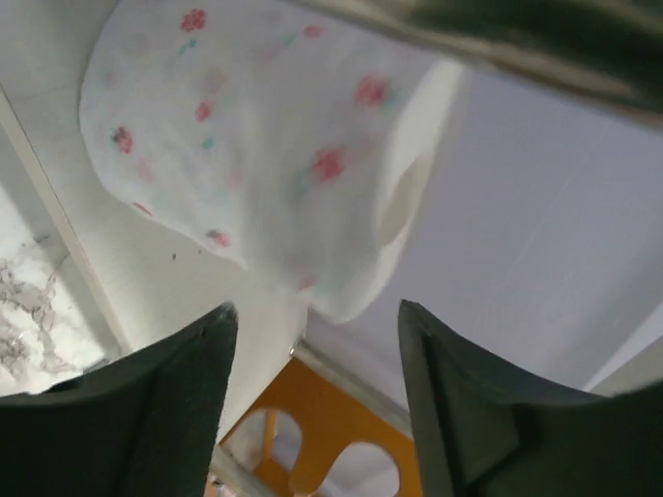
Give me the depth of pixel (566, 350).
(A) 55.2 cm
(B) 34.4 cm
=> B
Give me the depth of pixel (336, 369).
(A) 73.1 cm
(B) 33.9 cm
(C) 23.1 cm
(D) 49.8 cm
=> D
Give me the depth of pixel (411, 262).
(A) 117.4 cm
(B) 37.5 cm
(C) 207.9 cm
(D) 66.3 cm
=> B
Give me the depth of pixel (483, 186).
(A) 29.8 cm
(B) 10.8 cm
(C) 6.5 cm
(D) 17.9 cm
=> A
Give me the depth of pixel (107, 179).
(A) 8.3 cm
(B) 36.4 cm
(C) 17.3 cm
(D) 3.9 cm
=> C
